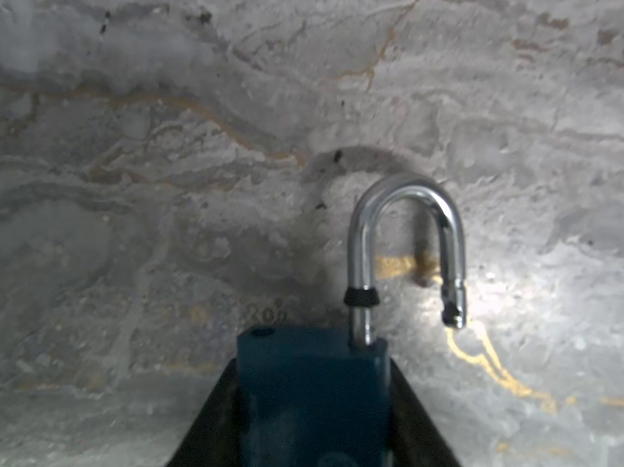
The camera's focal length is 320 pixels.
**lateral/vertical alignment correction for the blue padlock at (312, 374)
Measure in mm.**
Left: 0mm and up: 20mm

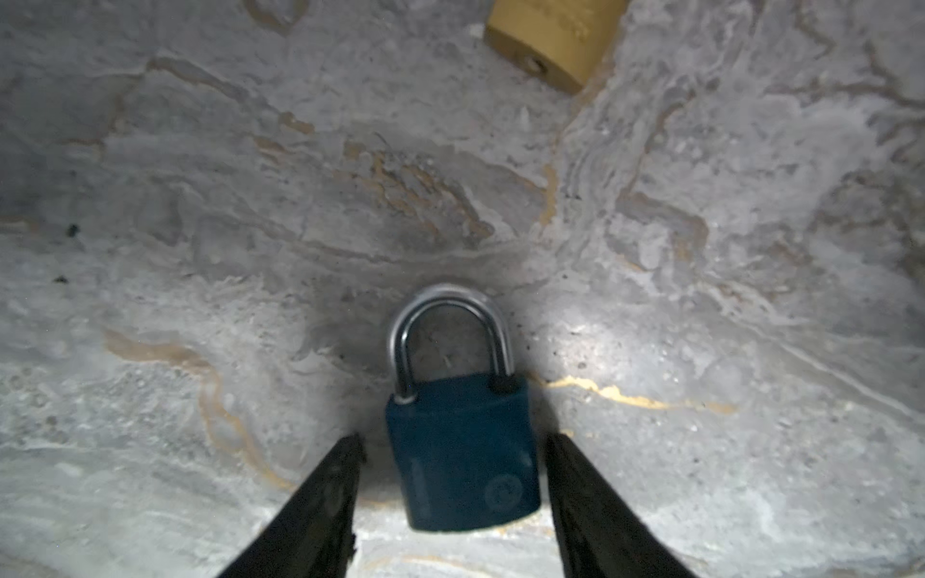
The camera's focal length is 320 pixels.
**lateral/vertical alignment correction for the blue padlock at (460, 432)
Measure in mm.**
Right: 2mm and up: 19mm

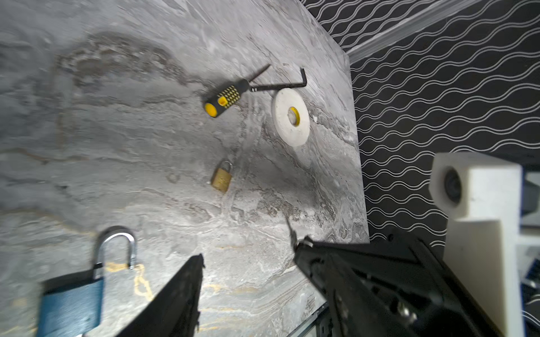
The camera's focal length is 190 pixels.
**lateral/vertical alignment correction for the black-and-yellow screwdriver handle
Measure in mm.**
Left: 57mm and up: 36mm

